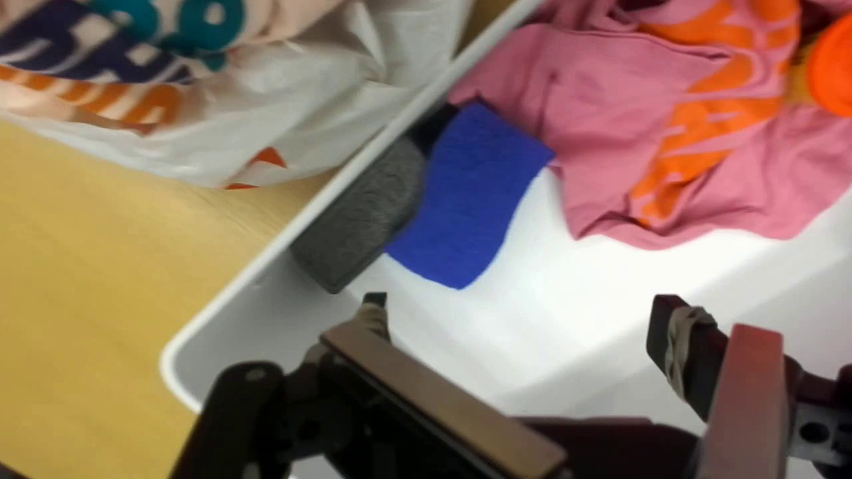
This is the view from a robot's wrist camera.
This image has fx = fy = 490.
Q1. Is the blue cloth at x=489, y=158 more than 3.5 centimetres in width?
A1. Yes

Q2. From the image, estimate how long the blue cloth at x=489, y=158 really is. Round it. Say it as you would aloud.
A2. Twelve centimetres

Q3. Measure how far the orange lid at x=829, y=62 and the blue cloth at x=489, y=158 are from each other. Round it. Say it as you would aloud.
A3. Seventeen centimetres

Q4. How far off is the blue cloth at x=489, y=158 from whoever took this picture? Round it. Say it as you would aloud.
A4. Thirty-one centimetres

